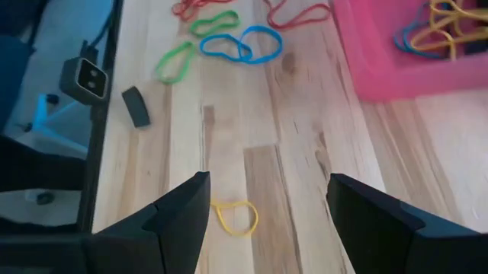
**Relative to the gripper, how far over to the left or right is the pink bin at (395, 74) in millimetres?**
111 mm right or so.

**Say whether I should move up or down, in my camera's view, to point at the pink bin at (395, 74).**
Up, as the camera sees it.

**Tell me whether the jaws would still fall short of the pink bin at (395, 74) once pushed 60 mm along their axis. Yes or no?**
Yes.

